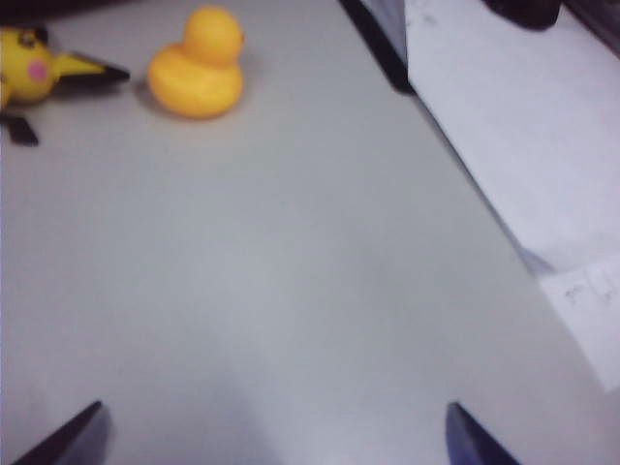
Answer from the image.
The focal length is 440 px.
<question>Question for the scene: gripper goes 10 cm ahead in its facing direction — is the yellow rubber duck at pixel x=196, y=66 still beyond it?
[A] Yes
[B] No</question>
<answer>[A] Yes</answer>
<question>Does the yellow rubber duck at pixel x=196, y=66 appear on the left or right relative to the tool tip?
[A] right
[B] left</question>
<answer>[B] left</answer>
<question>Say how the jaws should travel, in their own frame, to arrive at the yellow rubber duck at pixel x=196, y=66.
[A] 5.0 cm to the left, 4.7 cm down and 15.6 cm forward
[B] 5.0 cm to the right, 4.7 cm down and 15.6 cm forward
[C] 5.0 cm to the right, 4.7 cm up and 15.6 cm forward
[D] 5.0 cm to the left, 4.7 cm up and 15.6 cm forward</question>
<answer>[D] 5.0 cm to the left, 4.7 cm up and 15.6 cm forward</answer>
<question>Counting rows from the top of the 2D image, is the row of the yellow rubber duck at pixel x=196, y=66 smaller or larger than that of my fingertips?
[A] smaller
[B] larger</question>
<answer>[A] smaller</answer>
